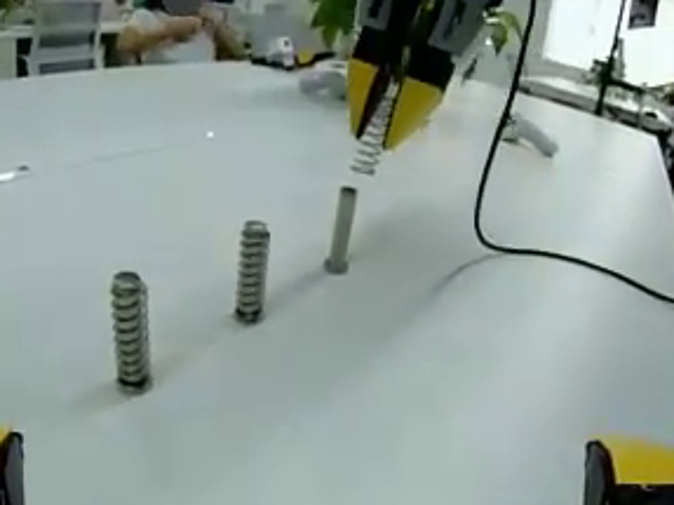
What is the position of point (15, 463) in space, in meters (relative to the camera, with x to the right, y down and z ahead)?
(-0.069, 0.048, 0.085)

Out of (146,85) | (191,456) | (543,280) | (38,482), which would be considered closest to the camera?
(38,482)

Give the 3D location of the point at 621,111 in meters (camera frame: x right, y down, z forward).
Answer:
(1.764, -0.827, 2.602)

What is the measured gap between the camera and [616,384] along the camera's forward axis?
258mm

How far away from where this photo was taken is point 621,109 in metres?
2.593

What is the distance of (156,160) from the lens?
48.9 centimetres

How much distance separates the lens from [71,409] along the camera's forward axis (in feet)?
0.618

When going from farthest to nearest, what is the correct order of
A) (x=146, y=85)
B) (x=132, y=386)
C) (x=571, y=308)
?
(x=146, y=85), (x=571, y=308), (x=132, y=386)

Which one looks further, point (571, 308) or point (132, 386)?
point (571, 308)

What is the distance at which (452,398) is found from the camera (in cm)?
23.9

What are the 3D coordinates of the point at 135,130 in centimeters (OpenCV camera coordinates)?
(-25.9, -15.4, 58.5)

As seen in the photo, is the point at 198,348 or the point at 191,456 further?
the point at 198,348

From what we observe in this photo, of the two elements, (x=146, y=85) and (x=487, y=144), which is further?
(x=146, y=85)

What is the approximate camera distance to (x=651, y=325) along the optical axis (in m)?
0.325

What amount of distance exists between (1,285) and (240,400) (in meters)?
0.170

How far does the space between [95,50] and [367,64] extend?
303.4 centimetres

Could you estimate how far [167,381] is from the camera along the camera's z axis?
218mm

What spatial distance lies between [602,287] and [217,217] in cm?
32.4

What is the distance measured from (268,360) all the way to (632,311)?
11.25 inches

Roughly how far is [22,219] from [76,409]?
214 mm

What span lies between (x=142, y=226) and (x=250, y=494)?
0.795 feet

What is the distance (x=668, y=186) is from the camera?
2.559 ft

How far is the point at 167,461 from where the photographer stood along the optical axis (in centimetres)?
17.8
